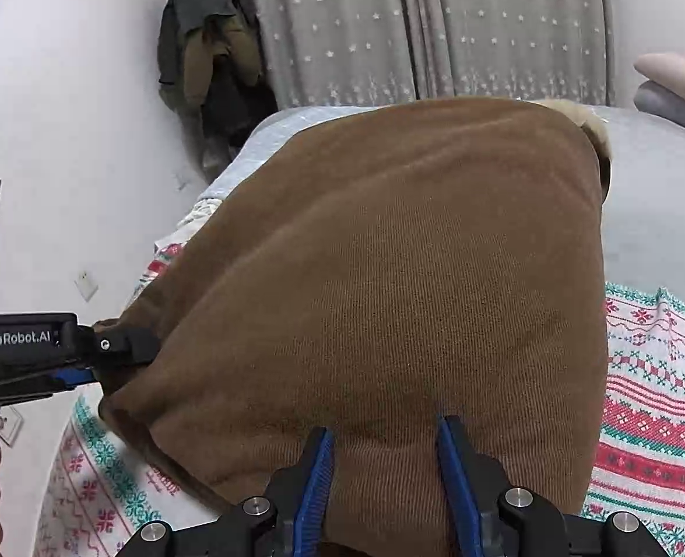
Q: Say how much deeper the point at 524,318 sits than the point at 276,544.
A: 5.7 cm
Q: Which one is closer to the lens, the point at 399,246 or the point at 632,344, in this image?
A: the point at 399,246
Q: From this vantage point, how far off is the point at 312,242?
A: 16.6 cm
Q: At what distance from the camera does the point at 487,220 appear?
A: 14.2 cm
Q: I'm wondering how far the point at 399,246 is from the point at 632,344.
A: 18.0 cm
Q: the depth at the point at 544,188?
A: 14.5 cm
